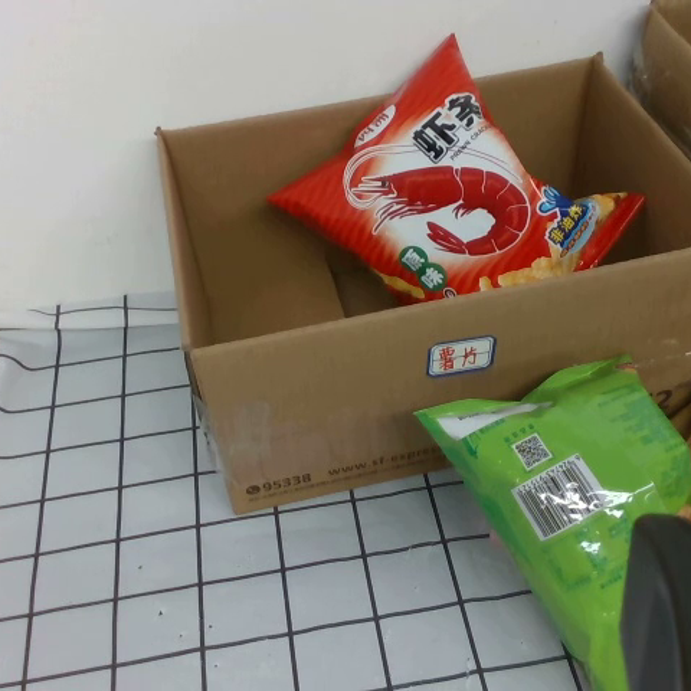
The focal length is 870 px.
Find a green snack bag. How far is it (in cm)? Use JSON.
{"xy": [575, 490], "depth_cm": 42.3}
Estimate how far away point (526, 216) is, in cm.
53.5
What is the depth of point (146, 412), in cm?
60.9
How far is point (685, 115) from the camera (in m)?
0.56
